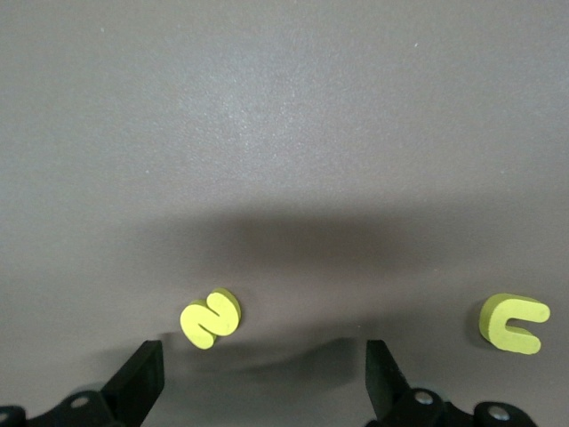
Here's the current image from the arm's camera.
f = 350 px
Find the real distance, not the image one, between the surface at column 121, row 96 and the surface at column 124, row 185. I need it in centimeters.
Approx. 3.7 cm.
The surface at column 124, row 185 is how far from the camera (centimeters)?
Approx. 14.5 cm.
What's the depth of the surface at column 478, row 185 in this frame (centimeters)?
Approx. 14.4 cm.
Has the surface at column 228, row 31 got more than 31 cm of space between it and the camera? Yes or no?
No.
